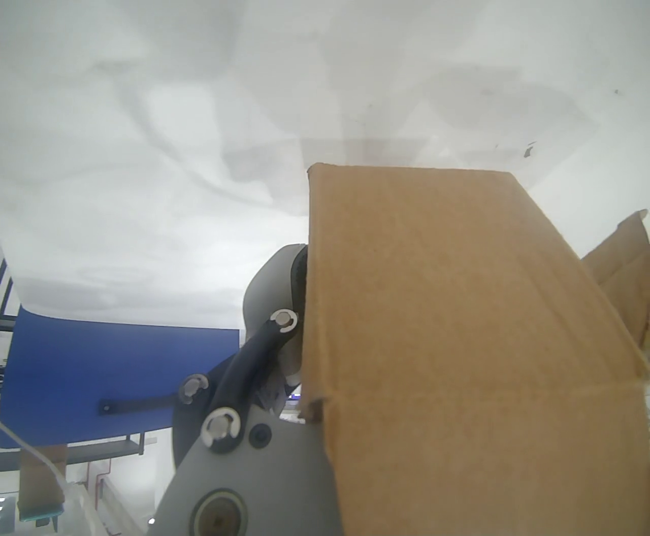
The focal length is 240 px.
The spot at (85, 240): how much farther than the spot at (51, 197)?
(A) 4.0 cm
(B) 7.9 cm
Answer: (A) 4.0 cm
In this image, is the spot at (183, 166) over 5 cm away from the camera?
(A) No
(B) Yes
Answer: (B) Yes
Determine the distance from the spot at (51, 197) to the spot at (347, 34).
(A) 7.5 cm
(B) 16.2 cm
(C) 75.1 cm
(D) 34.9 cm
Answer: (B) 16.2 cm
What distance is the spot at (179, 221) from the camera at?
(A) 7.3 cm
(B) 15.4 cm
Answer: (B) 15.4 cm
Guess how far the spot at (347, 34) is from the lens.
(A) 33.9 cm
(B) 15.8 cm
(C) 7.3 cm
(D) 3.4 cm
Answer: (C) 7.3 cm
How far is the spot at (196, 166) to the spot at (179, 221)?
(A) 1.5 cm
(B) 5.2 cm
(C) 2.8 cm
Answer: (B) 5.2 cm
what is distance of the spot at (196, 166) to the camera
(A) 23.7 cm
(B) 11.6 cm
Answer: (B) 11.6 cm
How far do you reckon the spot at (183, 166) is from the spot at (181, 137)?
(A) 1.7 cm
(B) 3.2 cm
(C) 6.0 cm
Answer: (A) 1.7 cm
